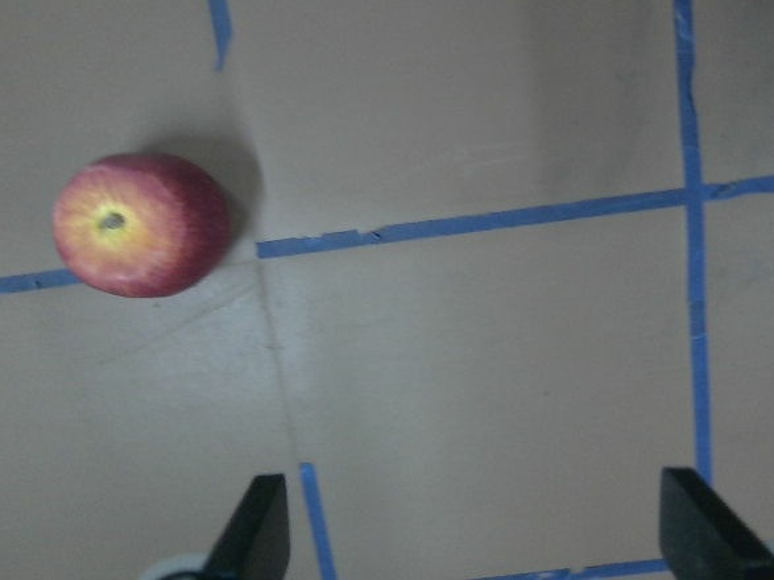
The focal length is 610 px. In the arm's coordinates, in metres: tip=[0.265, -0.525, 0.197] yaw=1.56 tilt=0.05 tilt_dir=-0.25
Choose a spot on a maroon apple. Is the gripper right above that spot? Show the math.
Maroon apple: at (141, 223)
Going straight down, the gripper lands at: (449, 306)
Error right in the picture ~ -0.146 m
Error up in the picture ~ 0.058 m
Picture right, in the arm's axes = (cos(yaw), sin(yaw)) = (cos(1.56), sin(1.56)) = (0.011, 1.000)
Picture up, in the arm's axes = (-sin(yaw), cos(yaw)) = (-1.000, 0.011)
Move = error right * picture right + error up * picture up = -0.146 * (0.011, 1.000) + 0.058 * (-1.000, 0.011) = (-0.060, -0.145) m
Target = tip + move = (0.265, -0.525) + (-0.060, -0.145) = (0.205, -0.670) m
Distance to move = sqrt((-0.060)**2 + (-0.145)**2) = 0.157 m
Lined up (within 0.02 m)? 0.157 >= 0.02, so no
